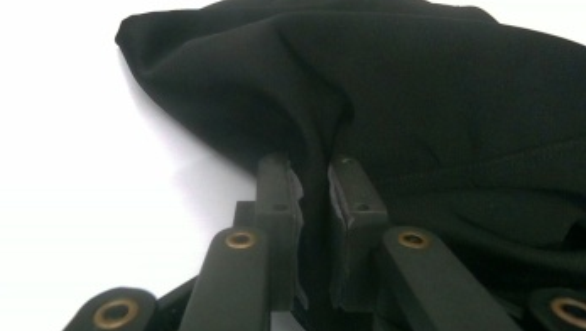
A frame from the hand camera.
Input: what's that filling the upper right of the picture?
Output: it's a piece of black fabric with some folds in it.
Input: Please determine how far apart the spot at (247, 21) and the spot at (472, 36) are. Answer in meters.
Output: 0.088
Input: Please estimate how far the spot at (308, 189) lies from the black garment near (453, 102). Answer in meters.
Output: 0.072
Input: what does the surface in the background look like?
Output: it's a plain, bright white surface.
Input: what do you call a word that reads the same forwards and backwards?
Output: it's called a palindrome, like 'level'.
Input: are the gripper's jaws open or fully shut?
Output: they're partly open, with a gap between them.
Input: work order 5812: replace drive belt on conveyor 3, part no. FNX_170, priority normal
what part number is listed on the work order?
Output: FNX_170
